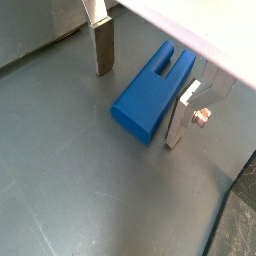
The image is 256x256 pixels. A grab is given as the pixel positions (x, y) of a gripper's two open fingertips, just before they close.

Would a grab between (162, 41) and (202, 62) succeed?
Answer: No

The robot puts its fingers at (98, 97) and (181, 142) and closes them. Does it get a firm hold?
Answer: Yes

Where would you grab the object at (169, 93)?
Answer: [[132, 71], [186, 108]]

